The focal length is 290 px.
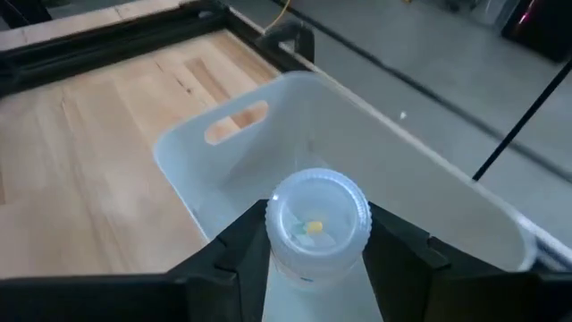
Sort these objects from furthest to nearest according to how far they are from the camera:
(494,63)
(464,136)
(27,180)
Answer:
(494,63), (464,136), (27,180)

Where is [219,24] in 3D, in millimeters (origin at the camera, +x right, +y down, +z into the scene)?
(-116, -228, 476)

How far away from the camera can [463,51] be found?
216.9 centimetres

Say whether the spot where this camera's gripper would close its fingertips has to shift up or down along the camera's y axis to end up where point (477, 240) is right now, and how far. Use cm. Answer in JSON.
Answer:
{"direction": "down", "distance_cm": 2.9}

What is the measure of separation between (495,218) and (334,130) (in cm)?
12.0

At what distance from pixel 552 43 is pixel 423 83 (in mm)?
916

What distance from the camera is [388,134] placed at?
194 millimetres

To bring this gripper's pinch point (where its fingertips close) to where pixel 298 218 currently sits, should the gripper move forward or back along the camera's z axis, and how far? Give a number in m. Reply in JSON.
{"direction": "back", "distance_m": 0.018}

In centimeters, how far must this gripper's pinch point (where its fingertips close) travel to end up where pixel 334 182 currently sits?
2.1

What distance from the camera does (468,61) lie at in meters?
2.084

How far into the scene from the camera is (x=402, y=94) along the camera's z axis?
1828 millimetres

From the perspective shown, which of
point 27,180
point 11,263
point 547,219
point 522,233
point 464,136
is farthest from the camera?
point 464,136

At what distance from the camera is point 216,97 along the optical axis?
356 millimetres

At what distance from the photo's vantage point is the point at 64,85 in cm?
37.6

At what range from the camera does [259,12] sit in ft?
8.199

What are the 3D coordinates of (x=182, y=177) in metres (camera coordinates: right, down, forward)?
(-0.079, 0.011, 0.213)

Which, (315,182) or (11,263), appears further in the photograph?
(11,263)

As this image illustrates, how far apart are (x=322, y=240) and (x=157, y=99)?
1.100ft

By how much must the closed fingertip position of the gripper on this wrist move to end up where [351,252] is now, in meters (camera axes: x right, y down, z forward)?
(0.007, 0.007, -0.027)

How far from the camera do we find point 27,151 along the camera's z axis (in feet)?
0.978

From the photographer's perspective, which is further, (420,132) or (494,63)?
(494,63)

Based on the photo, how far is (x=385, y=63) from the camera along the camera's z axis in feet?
6.776

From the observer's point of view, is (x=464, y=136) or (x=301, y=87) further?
(x=464, y=136)

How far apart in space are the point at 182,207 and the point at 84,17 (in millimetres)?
481

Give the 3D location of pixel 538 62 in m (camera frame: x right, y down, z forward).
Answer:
(1.804, -0.726, 2.068)

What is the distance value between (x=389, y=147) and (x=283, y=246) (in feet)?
0.454

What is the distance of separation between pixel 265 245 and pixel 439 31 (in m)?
2.850
